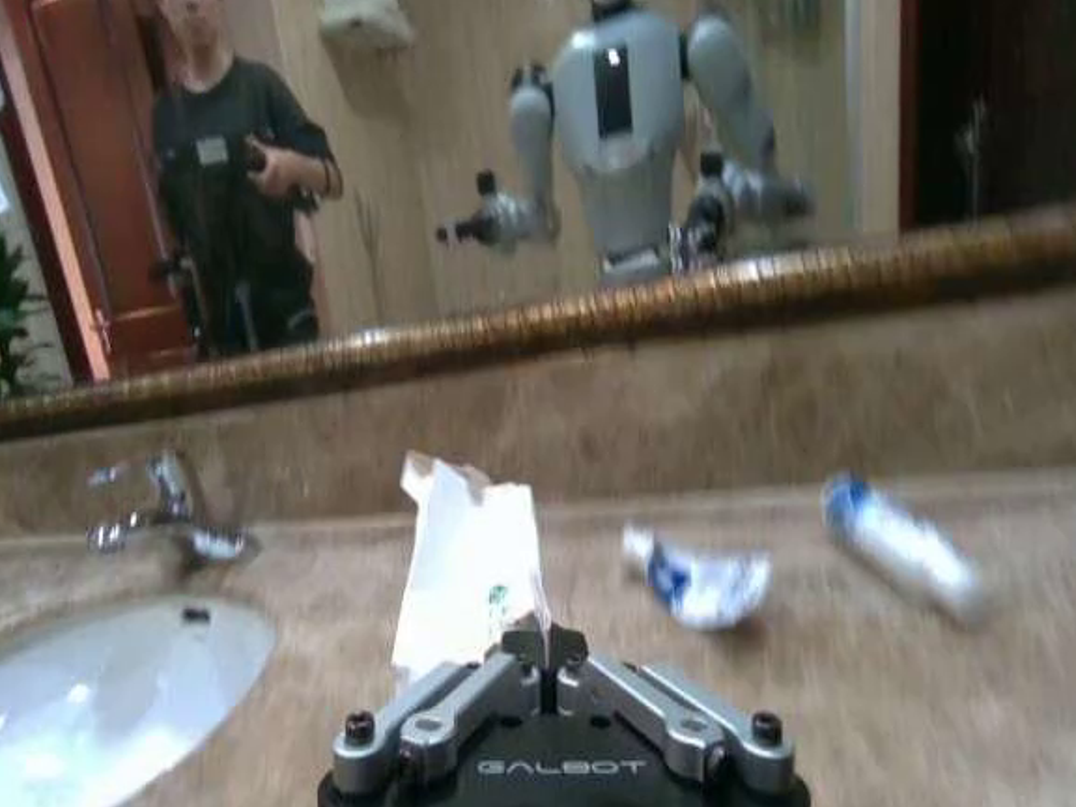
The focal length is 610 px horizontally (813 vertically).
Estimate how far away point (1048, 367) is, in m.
0.52
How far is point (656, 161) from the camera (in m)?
1.29
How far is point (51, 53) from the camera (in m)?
2.17
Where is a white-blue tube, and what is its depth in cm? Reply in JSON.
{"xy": [705, 591], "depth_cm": 49.6}
